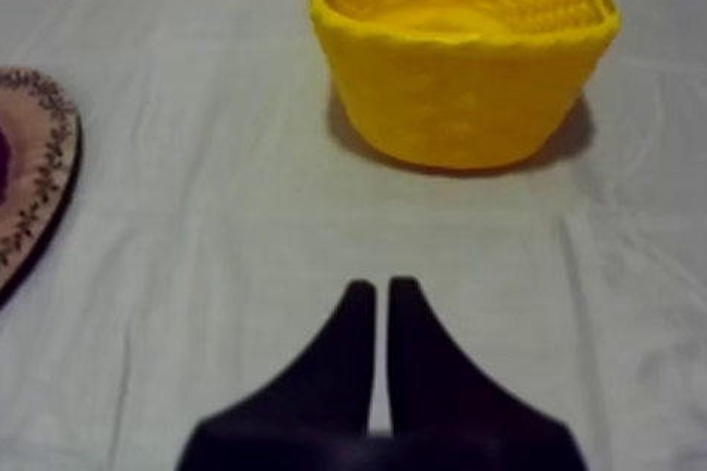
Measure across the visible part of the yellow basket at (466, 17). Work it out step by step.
Actual span ≈ 16.1 cm
Edge pixels: (319, 39), (612, 39)
Span in pixels = 612 - 319 = 293 px
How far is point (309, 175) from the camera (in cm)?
36.1
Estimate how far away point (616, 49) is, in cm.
47.6
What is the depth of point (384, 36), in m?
0.282
